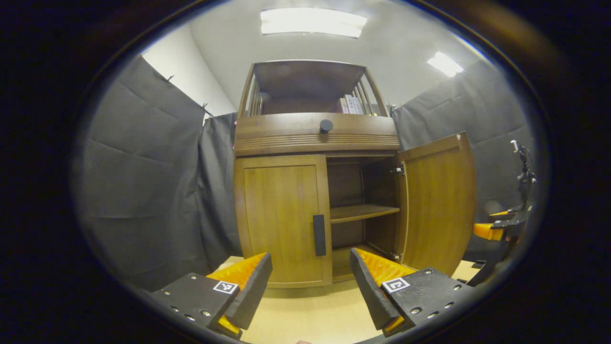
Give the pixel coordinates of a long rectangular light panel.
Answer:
[312, 22]

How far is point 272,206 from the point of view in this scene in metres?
0.287

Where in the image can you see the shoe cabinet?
(317, 138)

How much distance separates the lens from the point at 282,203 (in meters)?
0.291

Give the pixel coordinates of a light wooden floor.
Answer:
[310,315]

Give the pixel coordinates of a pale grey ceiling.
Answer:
(238, 43)
